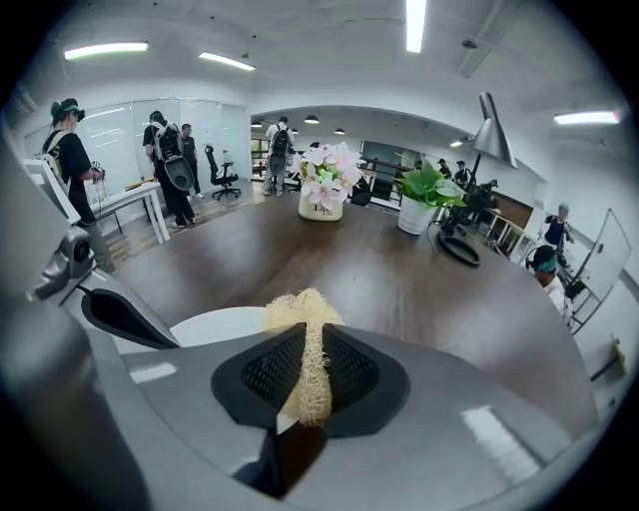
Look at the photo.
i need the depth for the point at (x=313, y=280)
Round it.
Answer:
~21 centimeters
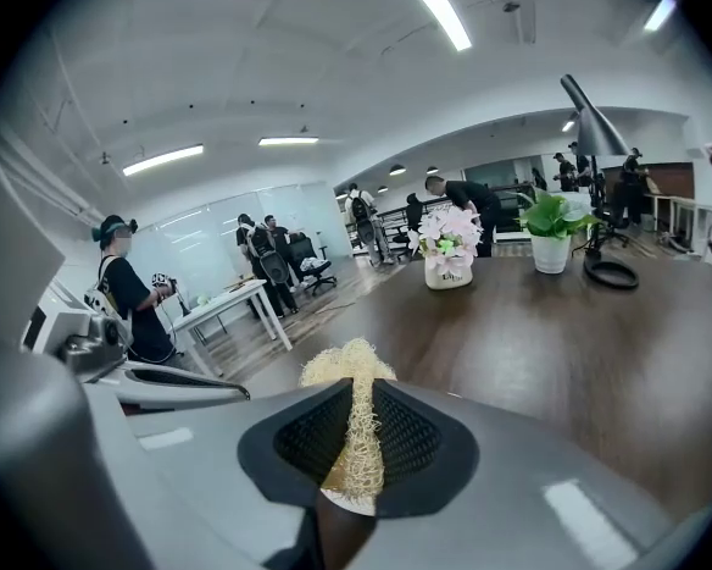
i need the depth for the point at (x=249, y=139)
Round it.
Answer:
~284 centimeters
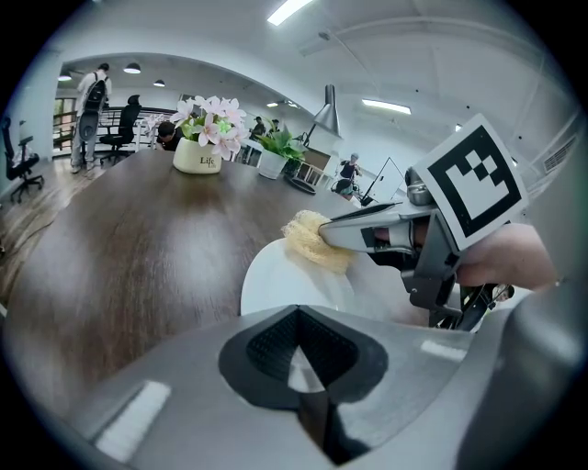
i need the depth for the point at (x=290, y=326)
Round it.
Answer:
~9 centimeters
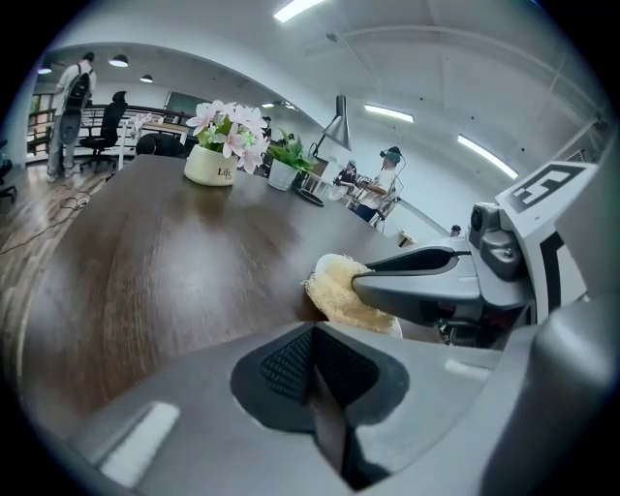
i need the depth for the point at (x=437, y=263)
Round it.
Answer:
~11 centimeters
